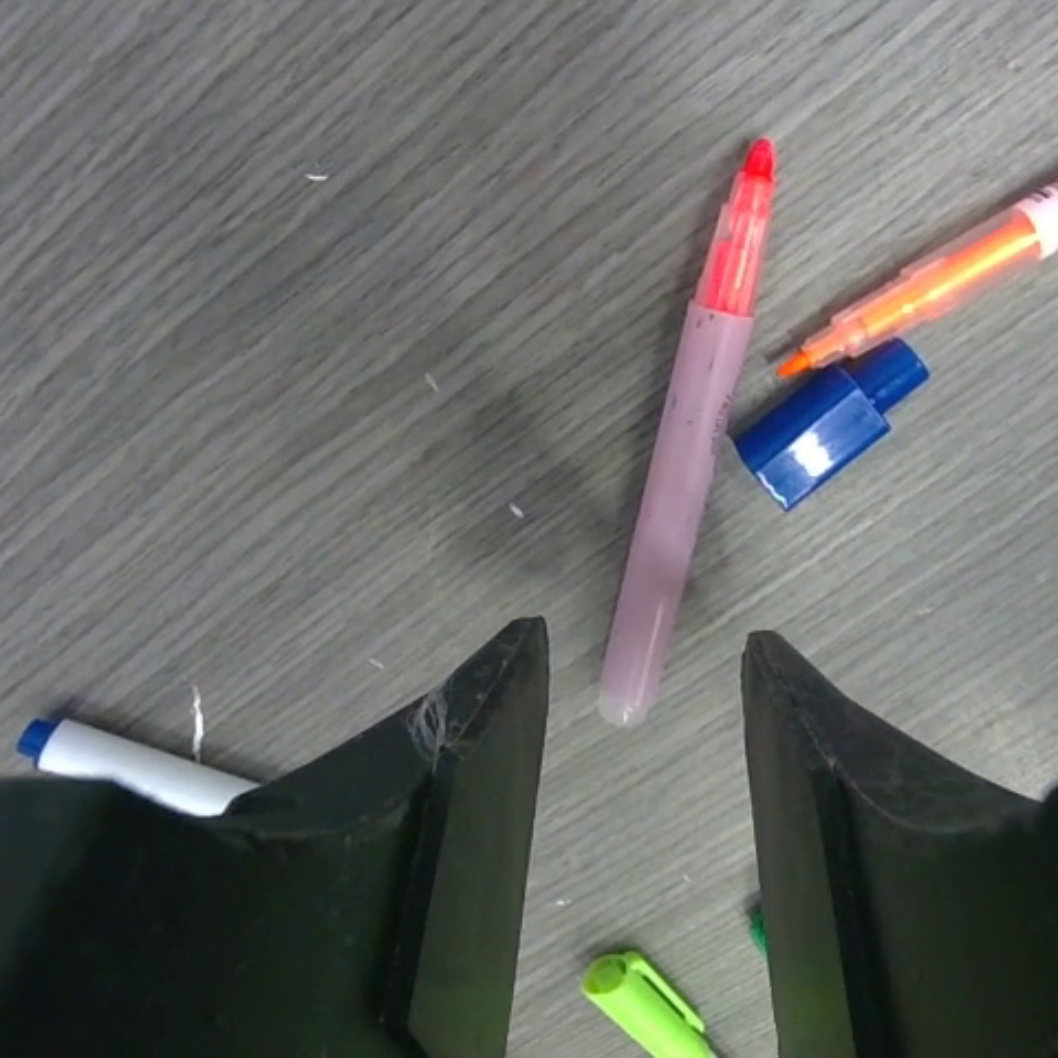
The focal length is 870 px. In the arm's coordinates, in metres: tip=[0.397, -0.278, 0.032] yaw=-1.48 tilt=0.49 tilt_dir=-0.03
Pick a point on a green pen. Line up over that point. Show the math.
Green pen: at (620, 986)
Going straight down, the gripper lands at: (633, 608)
Offset right in the picture ≈ -0.002 m
Offset up in the picture ≈ -0.098 m
Picture right, in the arm's axes = (cos(yaw), sin(yaw)) = (cos(-1.48), sin(-1.48)) = (0.091, -0.996)
Picture up, in the arm's axes = (-sin(yaw), cos(yaw)) = (0.996, 0.091)
Move = offset right · picture right + offset up · picture up = -0.002 · (0.091, -0.996) + (-0.098) · (0.996, 0.091) = (-0.098, -0.007) m
Target = tip + move = (0.397, -0.278) + (-0.098, -0.007) = (0.299, -0.285) m
Length of the move = √((-0.098)² + (-0.007)²) = 0.098 m
Lined up before the move (within 0.02 m)? 0.098 ≥ 0.02, so no
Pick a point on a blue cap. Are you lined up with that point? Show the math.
Blue cap: at (827, 424)
Going straight down, the gripper lands at: (633, 608)
Offset right in the picture ≈ 0.032 m
Offset up in the picture ≈ 0.035 m
Picture right, in the arm's axes = (cos(yaw), sin(yaw)) = (cos(-1.48), sin(-1.48)) = (0.091, -0.996)
Picture up, in the arm's axes = (-sin(yaw), cos(yaw)) = (0.996, 0.091)
Move = offset right · picture right + offset up · picture up = 0.032 · (0.091, -0.996) + 0.035 · (0.996, 0.091) = (0.038, -0.029) m
Target = tip + move = (0.397, -0.278) + (0.038, -0.029) = (0.435, -0.307) m
Length of the move = √(0.038² + (-0.029)²) = 0.048 m
Lined up (within 0.02 m)? 0.048 ≥ 0.02, so no
